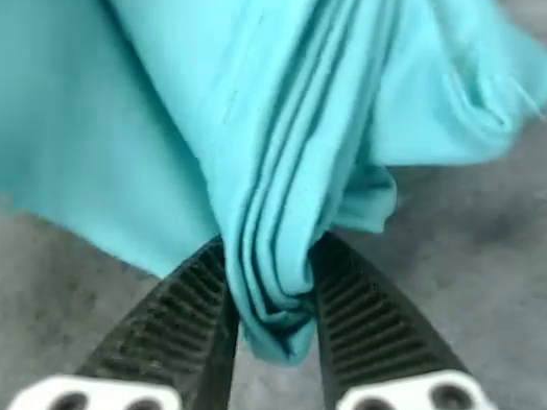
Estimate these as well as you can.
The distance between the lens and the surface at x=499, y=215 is 14.2 cm.
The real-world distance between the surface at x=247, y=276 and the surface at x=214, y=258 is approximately 1.0 cm.
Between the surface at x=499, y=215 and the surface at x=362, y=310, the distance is 6.7 cm.
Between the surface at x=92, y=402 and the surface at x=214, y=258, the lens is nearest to the surface at x=92, y=402.
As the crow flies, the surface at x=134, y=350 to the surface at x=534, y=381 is 12.0 cm.
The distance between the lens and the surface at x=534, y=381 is 14.3 cm.
